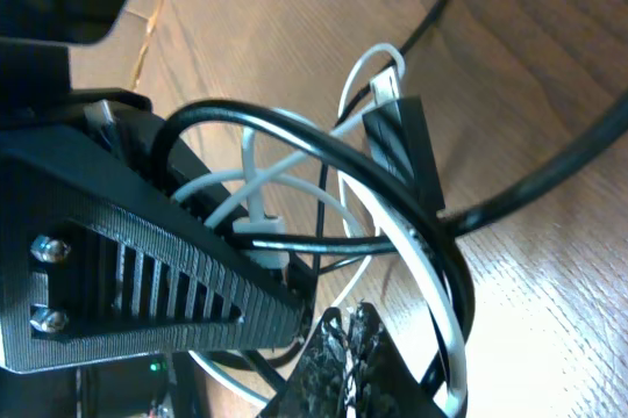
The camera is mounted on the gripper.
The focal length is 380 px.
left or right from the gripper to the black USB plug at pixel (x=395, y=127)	right
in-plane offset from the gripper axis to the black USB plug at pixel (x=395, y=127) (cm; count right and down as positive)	1, -5
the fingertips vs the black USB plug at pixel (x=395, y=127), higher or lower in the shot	lower
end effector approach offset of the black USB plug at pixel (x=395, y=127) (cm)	1
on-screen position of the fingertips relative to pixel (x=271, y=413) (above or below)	above
